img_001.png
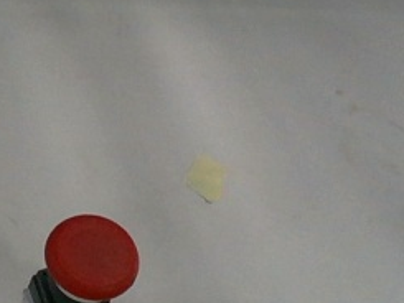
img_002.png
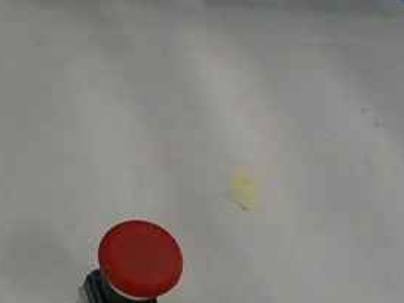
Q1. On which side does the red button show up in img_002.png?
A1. Left.

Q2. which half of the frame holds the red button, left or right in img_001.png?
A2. Left.

